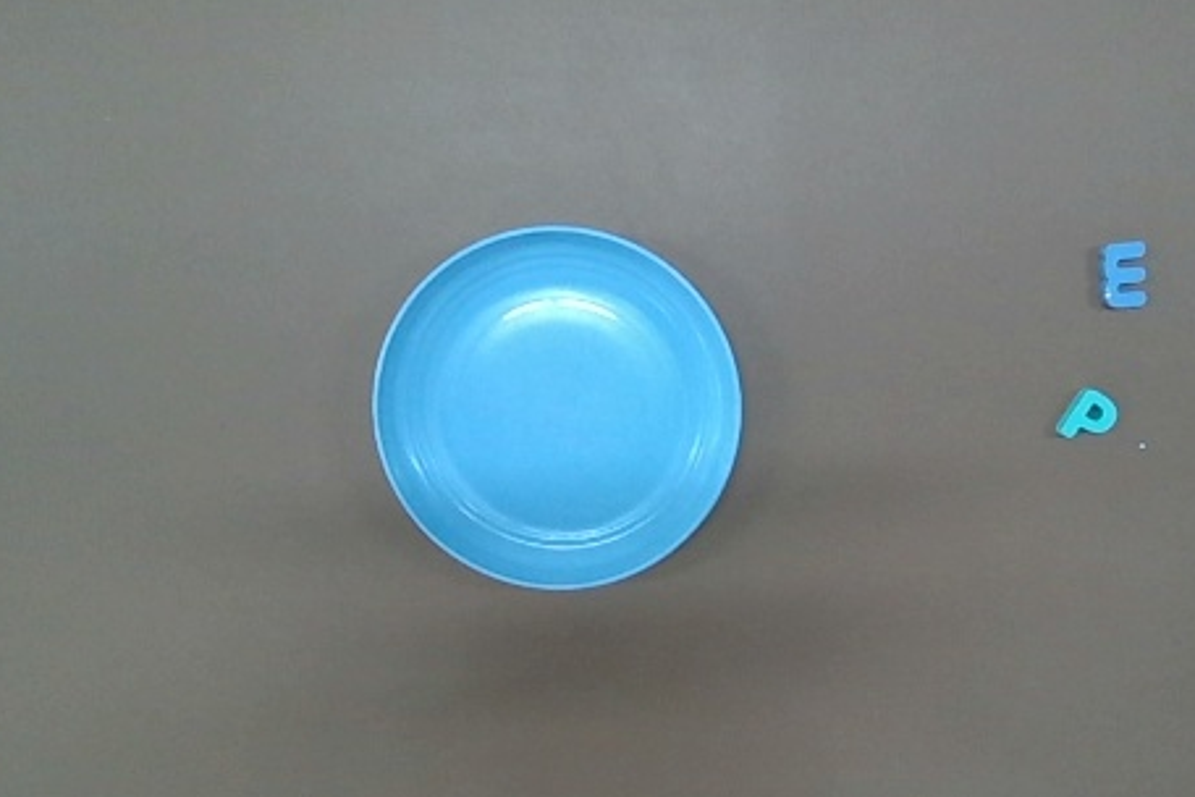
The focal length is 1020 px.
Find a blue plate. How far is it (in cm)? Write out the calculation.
Location: (556, 407)
Endpoints: (427, 277), (688, 539)
Size in the image = sqrt((688 - 427)^2 + (539 - 277)^2) = 370 px
Actual size: about 19.9 cm
Depth = focal length * actual size / size in the image = 1020 * 19.9 / 370 = 54.9 cm
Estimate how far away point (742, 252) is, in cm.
56.2
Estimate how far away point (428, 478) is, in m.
0.56
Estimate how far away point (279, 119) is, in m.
0.54
